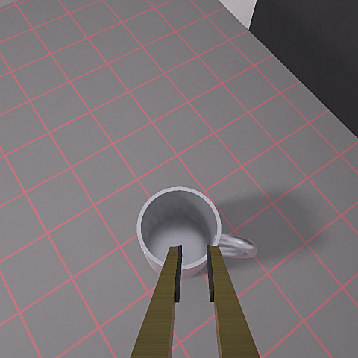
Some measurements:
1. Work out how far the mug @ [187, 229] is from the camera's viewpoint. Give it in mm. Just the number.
321
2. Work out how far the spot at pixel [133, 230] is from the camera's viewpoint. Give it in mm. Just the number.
323
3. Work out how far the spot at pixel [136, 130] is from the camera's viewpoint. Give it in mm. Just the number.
369
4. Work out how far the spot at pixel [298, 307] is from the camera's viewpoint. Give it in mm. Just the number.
298
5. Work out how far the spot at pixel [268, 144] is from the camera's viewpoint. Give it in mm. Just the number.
366
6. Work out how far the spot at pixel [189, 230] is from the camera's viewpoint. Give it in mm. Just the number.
320
